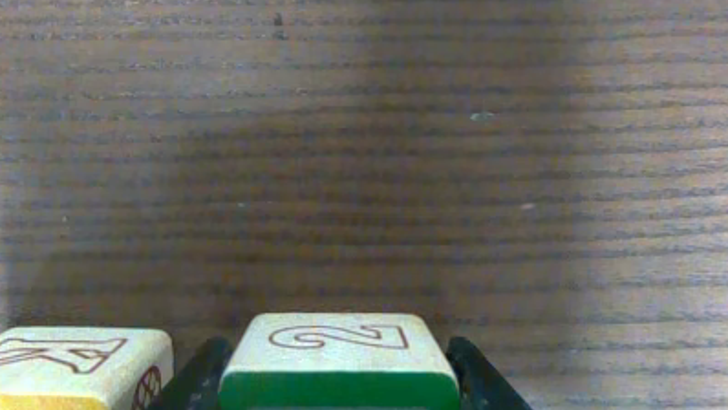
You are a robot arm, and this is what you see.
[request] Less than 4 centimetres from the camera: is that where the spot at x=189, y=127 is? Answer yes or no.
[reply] No.
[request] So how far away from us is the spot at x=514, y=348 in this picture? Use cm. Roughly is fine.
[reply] Approx. 11 centimetres.
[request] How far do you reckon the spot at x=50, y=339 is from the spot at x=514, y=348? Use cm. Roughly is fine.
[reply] Approx. 8 centimetres.
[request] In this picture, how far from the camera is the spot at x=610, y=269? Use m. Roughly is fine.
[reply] Approx. 0.11 metres.
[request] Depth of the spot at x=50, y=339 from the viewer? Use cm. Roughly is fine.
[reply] Approx. 9 centimetres.
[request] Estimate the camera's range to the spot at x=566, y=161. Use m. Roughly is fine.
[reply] Approx. 0.10 metres.
